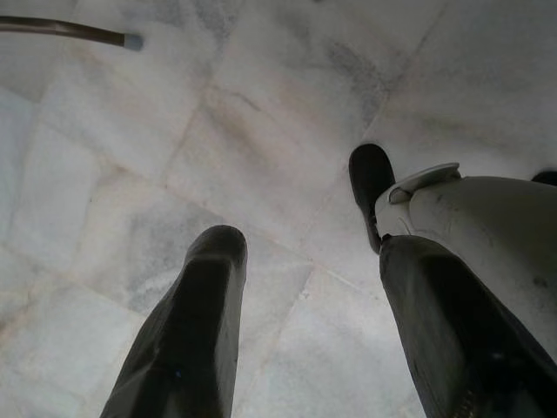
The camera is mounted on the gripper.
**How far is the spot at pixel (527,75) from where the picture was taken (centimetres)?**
56.7 cm

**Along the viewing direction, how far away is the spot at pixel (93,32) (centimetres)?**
57.6 cm

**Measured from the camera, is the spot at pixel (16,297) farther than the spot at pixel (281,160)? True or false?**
true

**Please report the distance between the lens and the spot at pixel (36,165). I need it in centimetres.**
68.9 cm

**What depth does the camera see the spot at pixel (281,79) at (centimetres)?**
61.2 cm

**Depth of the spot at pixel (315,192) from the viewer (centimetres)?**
63.3 cm

